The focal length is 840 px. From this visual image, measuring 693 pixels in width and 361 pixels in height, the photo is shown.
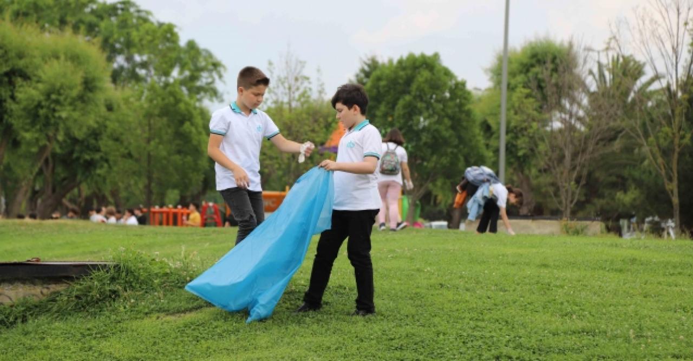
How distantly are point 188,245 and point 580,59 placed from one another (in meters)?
20.1

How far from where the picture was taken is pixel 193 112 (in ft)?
116

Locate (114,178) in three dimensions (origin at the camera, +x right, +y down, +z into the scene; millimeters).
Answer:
(-10460, -98, 38094)

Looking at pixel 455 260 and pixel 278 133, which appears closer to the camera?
pixel 278 133

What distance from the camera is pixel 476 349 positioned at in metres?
6.32

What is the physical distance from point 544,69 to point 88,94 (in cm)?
1781

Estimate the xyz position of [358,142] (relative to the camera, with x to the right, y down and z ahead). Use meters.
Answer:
(0.10, -0.33, 7.27)

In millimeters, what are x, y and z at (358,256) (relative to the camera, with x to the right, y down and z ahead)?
(104, 651, 7203)

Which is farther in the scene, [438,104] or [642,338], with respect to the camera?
[438,104]

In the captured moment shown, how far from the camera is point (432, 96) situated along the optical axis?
132ft

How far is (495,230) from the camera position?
16281mm

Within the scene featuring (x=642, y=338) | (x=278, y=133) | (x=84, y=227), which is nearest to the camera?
(x=642, y=338)

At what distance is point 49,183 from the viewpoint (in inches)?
1596

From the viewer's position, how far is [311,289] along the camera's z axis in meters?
7.64

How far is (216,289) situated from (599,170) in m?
41.0

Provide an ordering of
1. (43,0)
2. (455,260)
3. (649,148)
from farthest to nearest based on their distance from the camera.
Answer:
(43,0), (649,148), (455,260)

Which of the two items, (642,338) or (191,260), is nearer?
(642,338)

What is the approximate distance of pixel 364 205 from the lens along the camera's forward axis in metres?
7.21

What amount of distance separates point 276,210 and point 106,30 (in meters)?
50.7

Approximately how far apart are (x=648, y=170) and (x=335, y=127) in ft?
46.1

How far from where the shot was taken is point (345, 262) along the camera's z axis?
34.7 ft

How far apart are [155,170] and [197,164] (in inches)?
76.4

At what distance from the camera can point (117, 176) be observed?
3631 cm
